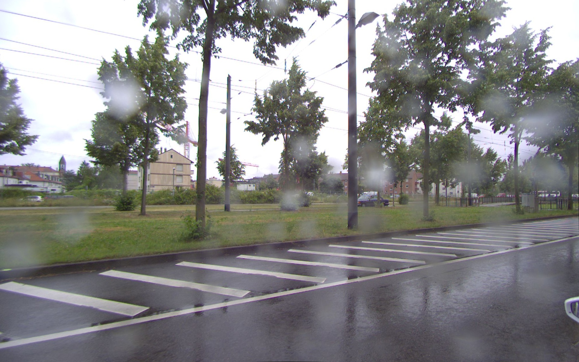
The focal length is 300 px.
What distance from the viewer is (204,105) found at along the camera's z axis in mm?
7675

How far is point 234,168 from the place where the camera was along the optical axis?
107 feet

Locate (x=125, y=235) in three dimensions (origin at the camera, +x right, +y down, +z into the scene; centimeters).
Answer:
(-460, 138, 823)

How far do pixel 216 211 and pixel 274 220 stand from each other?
265 inches

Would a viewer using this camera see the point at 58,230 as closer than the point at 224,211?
Yes

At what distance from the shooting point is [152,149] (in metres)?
27.8

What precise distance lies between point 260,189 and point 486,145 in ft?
172

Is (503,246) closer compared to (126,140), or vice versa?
(503,246)

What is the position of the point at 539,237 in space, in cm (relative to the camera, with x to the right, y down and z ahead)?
(809, 169, 968)

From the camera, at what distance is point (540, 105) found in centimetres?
1948

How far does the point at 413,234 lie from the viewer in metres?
9.70

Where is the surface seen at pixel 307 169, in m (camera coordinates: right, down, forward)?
(2.02, -1.70, 38.23)

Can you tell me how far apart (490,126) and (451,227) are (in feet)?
43.5

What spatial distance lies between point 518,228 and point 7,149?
32.8m

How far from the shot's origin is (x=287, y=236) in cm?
774

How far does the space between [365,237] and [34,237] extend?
853 cm

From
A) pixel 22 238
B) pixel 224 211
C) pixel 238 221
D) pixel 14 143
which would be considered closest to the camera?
pixel 22 238

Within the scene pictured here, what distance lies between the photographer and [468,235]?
950 centimetres

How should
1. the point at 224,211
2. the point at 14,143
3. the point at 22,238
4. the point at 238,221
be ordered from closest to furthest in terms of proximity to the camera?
1. the point at 22,238
2. the point at 238,221
3. the point at 224,211
4. the point at 14,143

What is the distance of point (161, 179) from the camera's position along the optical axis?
74793 millimetres

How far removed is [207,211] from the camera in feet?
25.6

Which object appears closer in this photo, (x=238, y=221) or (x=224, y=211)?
(x=238, y=221)

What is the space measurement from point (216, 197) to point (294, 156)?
12871 millimetres
